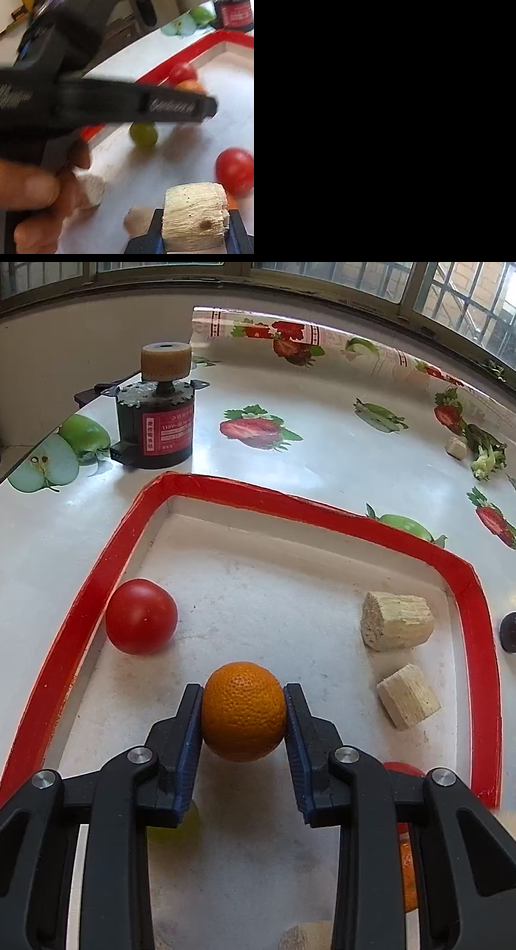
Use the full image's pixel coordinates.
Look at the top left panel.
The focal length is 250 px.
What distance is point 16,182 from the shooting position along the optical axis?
0.10 meters

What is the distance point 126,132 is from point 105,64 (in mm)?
147

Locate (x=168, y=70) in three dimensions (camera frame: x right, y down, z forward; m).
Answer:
(0.045, -0.065, 0.280)

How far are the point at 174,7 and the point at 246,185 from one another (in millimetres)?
2043

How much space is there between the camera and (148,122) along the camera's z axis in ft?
0.37

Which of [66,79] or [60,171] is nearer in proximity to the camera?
[66,79]

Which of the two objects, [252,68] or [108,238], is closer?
[108,238]

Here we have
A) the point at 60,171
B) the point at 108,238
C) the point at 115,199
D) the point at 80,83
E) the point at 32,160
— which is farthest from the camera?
the point at 115,199

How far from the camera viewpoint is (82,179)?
8.00 inches

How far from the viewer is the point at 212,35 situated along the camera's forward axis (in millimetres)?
284

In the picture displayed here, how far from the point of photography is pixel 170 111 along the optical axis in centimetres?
12.1

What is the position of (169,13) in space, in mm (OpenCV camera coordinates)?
(297, -935, 1899)

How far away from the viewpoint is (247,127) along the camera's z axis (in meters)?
0.20

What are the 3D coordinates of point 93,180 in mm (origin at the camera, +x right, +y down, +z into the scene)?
(-29, 44, 212)

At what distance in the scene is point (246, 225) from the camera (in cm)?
14.2

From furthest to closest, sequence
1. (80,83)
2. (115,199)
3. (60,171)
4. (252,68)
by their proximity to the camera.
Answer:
(252,68) → (115,199) → (60,171) → (80,83)

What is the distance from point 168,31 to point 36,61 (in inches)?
12.70

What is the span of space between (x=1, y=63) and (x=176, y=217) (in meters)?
2.15

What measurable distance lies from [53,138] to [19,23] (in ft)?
6.76

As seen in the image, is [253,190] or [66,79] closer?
[66,79]

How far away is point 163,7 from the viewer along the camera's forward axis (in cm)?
184.9

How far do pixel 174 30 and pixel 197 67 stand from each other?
11.8cm

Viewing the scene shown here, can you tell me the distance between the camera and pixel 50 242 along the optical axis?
13.4 centimetres
